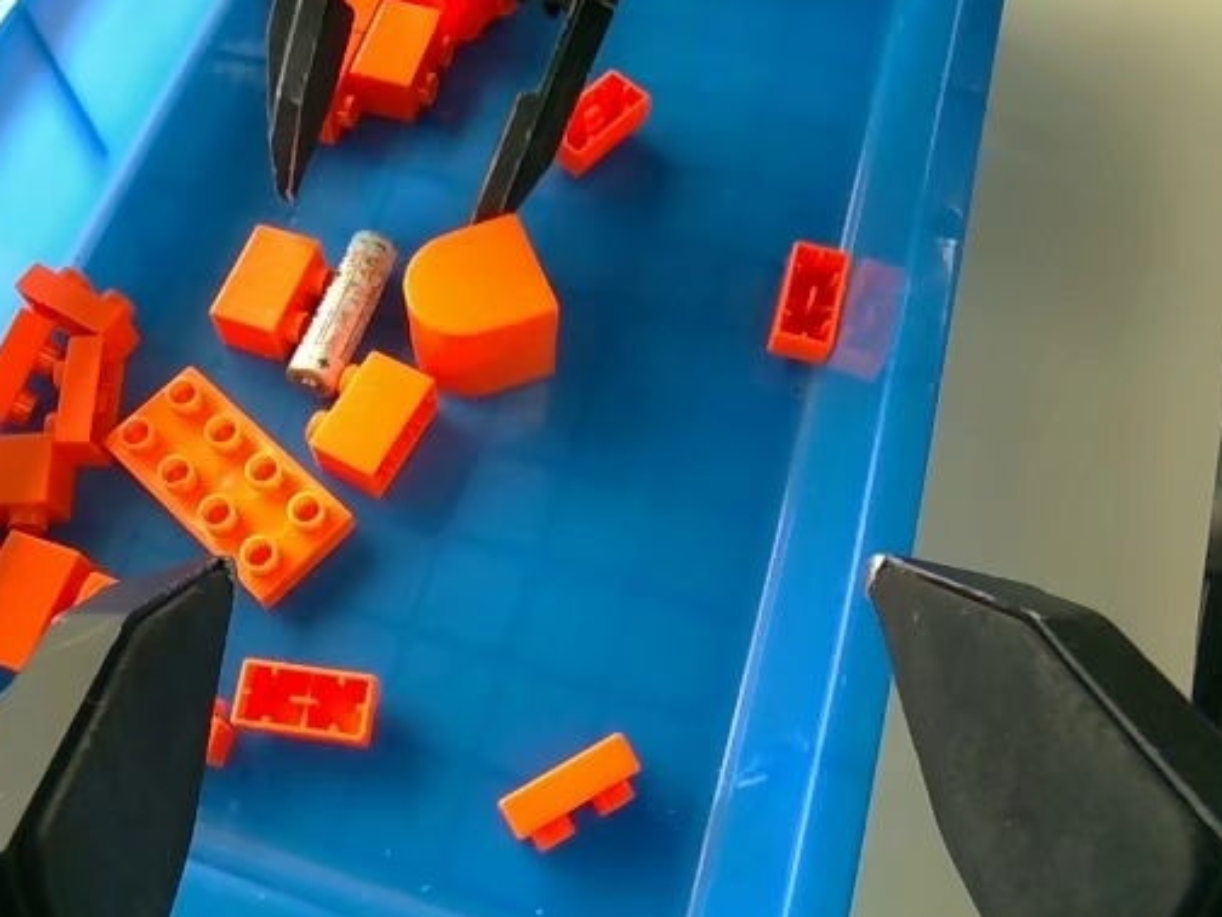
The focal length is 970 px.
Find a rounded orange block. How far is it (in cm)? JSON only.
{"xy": [481, 297], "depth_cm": 21.9}
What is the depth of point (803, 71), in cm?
27.5
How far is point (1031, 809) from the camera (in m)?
0.073
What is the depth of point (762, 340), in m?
0.244
